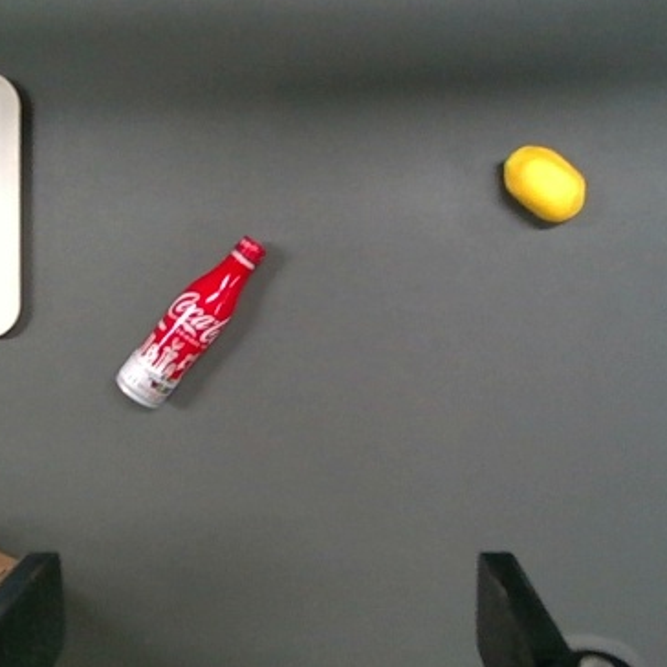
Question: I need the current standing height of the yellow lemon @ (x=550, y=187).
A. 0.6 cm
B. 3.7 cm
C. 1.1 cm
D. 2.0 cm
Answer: B

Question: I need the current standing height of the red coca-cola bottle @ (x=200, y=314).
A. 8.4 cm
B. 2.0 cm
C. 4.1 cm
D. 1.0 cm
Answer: C

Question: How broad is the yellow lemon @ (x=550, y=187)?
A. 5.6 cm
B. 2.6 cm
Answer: A

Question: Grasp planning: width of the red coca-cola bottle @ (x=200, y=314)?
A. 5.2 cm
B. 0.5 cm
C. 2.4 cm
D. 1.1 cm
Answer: A

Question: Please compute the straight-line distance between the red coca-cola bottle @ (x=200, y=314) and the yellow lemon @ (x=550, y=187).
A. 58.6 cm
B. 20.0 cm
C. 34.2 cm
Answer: C

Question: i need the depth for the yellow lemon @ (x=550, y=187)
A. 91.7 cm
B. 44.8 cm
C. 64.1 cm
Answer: C

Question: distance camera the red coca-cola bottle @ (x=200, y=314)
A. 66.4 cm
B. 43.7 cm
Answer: A

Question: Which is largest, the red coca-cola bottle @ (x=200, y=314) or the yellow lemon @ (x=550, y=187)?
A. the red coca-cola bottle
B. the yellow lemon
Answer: A

